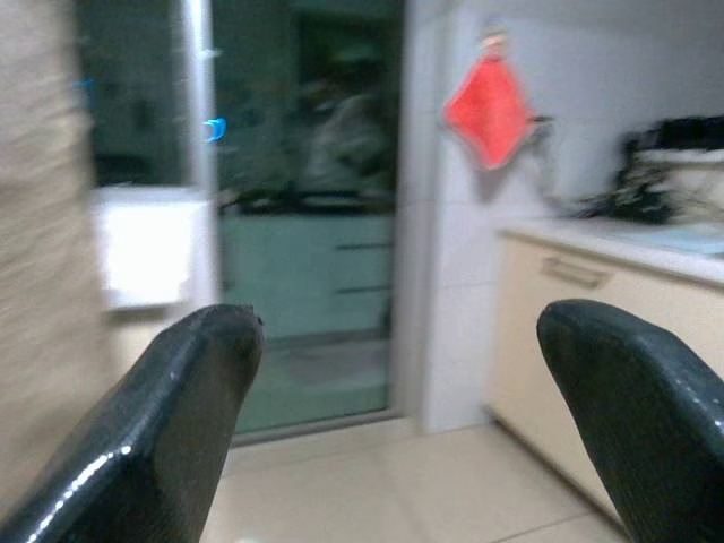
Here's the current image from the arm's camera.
> Find the distance between the spot at pixel column 169, row 24 and the camera. No need to be exact.
98 centimeters.
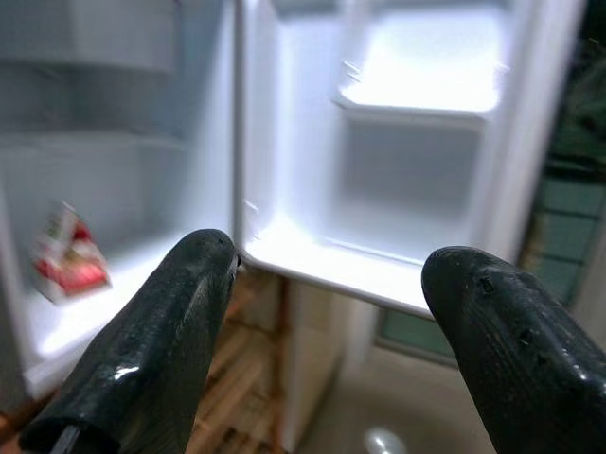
> Find the distance between the spot at pixel column 512, row 384 and the camera. No need to be exact.
7 centimeters.
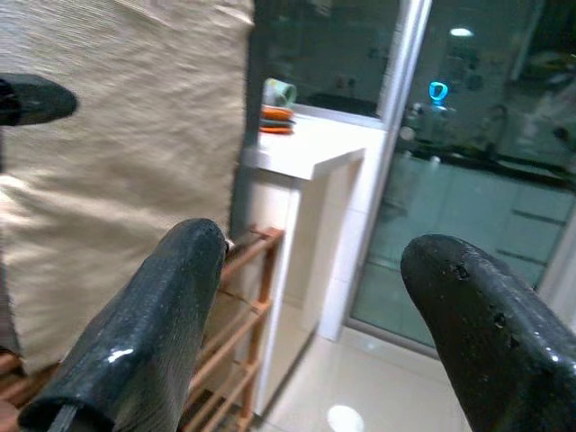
> Find the distance between the spot at pixel column 362, row 155 and the camera. No need to be exact.
107 centimeters.
